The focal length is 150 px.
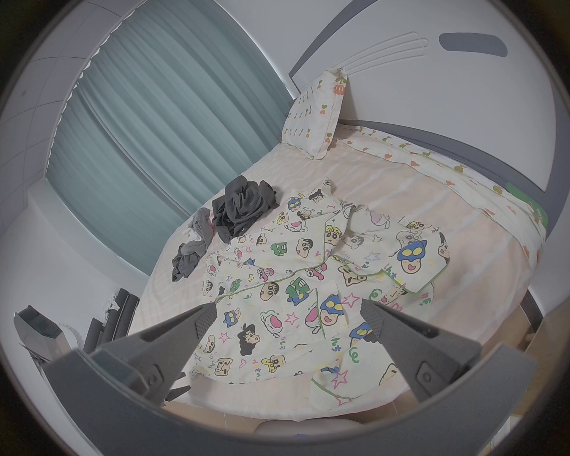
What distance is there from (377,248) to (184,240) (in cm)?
119.2

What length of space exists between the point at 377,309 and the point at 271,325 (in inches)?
9.54

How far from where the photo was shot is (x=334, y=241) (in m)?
0.278

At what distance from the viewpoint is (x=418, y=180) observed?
0.265 meters

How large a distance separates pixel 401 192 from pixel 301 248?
0.256 meters

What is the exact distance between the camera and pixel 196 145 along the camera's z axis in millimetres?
1262

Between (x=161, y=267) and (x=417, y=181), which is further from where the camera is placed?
(x=161, y=267)

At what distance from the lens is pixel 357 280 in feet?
0.729

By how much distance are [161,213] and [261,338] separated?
6.445 feet

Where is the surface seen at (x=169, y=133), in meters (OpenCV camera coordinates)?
(-1.118, -0.916, 1.119)

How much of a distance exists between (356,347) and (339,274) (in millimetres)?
115

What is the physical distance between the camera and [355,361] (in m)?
0.155

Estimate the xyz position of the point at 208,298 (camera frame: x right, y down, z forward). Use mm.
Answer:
(-227, 210, 405)

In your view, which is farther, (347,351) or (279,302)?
(279,302)

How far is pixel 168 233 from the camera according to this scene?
168.7cm

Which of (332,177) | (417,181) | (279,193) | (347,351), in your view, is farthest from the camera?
(279,193)

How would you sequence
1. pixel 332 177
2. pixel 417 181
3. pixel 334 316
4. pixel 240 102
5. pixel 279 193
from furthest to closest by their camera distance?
pixel 240 102 → pixel 279 193 → pixel 332 177 → pixel 417 181 → pixel 334 316

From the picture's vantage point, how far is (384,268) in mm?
201

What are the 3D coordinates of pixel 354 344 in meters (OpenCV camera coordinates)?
(0.095, 0.159, 0.168)

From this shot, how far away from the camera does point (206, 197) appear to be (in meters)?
1.585

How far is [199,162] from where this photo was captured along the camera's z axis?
1.363 metres

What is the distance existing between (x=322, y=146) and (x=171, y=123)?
147.5cm

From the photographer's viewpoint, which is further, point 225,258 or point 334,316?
point 225,258
